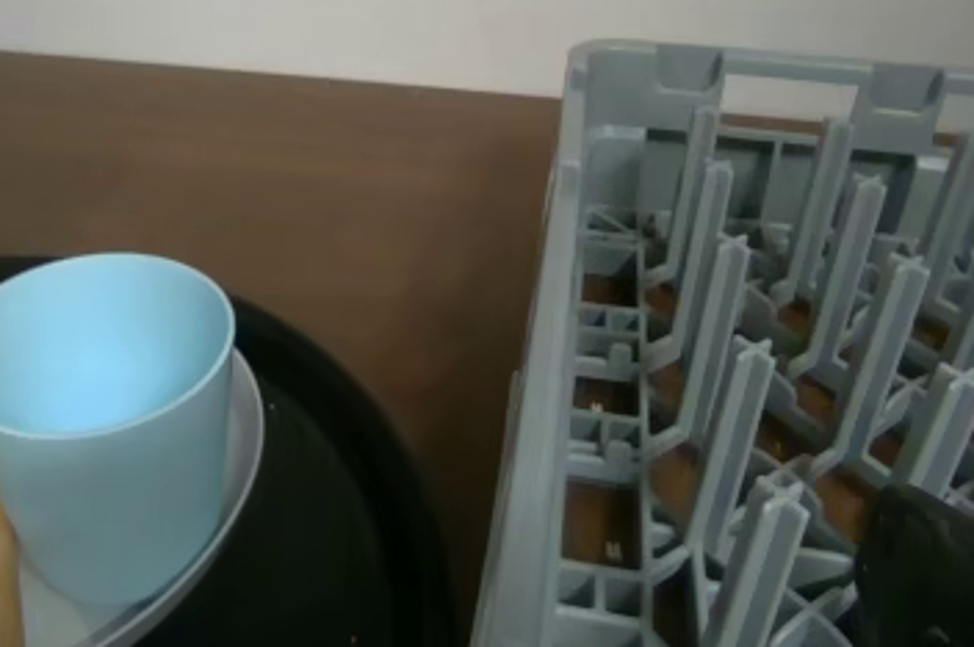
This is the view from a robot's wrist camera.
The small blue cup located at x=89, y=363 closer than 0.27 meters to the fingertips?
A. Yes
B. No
A
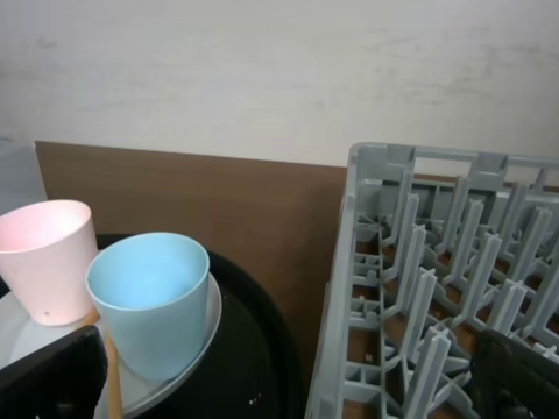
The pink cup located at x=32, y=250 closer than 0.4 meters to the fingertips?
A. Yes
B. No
A
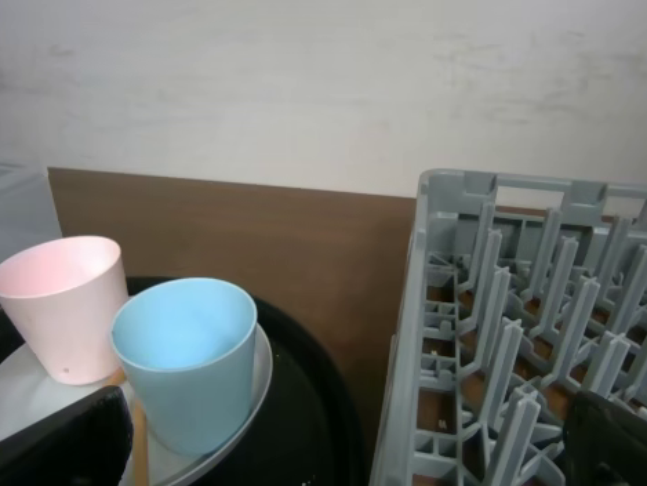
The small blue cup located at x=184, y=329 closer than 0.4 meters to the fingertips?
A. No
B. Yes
B
